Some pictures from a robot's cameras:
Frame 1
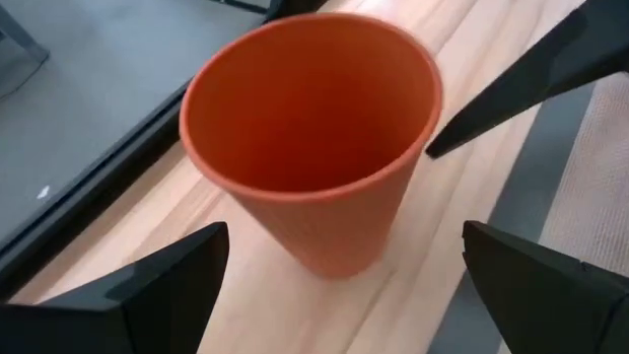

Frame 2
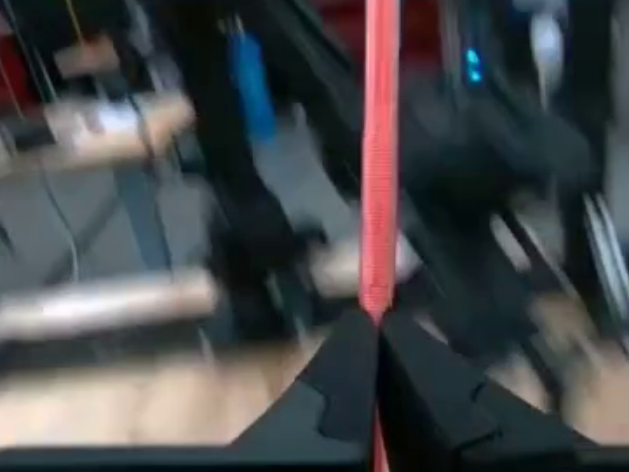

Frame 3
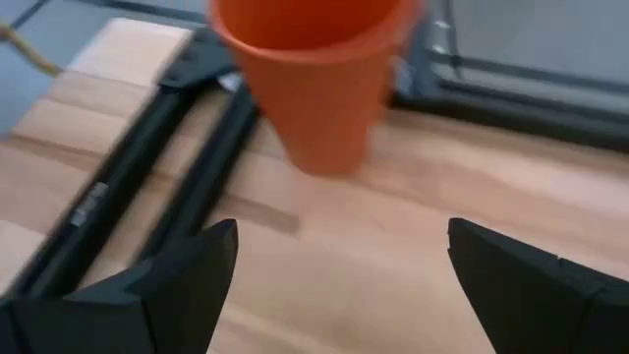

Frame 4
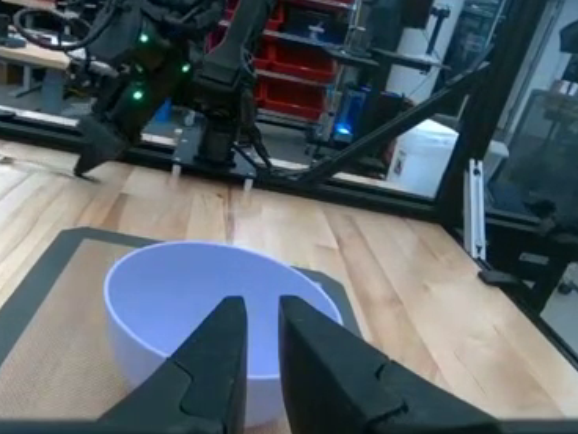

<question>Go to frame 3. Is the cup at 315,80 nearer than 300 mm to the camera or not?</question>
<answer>Yep.</answer>
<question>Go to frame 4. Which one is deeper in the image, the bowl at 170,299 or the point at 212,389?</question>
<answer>The bowl at 170,299.</answer>
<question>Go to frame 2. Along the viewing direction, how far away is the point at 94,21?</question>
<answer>4204 mm.</answer>
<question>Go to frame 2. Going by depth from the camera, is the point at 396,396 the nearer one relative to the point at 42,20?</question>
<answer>Yep.</answer>
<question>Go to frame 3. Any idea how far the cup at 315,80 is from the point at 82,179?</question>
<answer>194 mm.</answer>
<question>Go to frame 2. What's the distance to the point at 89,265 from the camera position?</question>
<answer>2804 mm.</answer>
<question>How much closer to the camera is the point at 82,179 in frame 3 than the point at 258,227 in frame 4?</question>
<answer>411 mm.</answer>
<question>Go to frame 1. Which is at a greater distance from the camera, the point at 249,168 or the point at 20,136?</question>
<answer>The point at 20,136.</answer>
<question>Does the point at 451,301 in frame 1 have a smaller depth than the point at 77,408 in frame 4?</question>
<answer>Yep.</answer>
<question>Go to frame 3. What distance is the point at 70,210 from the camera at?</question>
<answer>184 mm.</answer>
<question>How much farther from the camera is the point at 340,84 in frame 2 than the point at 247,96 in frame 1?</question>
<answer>270 mm.</answer>
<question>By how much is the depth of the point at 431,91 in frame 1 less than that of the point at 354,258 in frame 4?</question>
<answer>510 mm.</answer>
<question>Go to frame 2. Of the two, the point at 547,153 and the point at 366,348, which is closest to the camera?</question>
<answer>The point at 366,348.</answer>
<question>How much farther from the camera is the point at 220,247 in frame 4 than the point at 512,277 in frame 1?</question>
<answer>297 mm.</answer>
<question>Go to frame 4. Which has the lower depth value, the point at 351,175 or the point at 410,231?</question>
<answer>The point at 410,231.</answer>
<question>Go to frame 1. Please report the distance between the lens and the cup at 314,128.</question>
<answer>159 mm.</answer>
